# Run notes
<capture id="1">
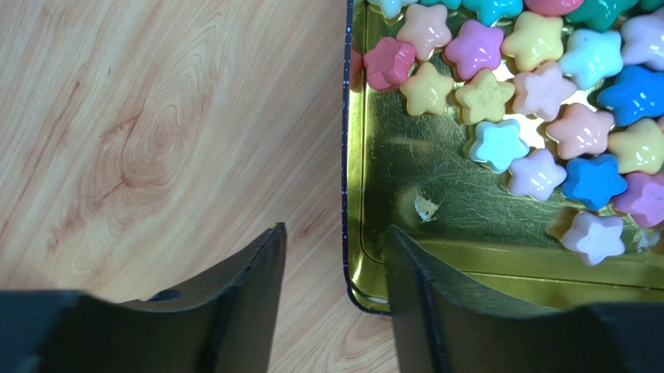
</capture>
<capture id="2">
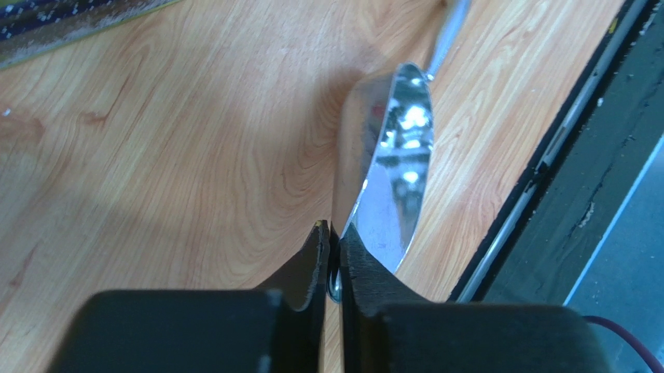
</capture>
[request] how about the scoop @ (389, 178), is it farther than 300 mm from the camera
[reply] nope
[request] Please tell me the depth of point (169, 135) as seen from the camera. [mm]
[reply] about 151 mm
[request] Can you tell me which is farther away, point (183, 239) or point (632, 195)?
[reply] point (632, 195)
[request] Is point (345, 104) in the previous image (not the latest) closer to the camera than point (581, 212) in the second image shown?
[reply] yep
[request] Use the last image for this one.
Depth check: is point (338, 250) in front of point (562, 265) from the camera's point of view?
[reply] yep
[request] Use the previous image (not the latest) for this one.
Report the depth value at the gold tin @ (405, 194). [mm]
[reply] about 172 mm
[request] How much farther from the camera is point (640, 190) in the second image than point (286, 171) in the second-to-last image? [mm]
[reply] 166 mm
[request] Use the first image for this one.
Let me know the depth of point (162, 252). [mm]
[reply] about 218 mm
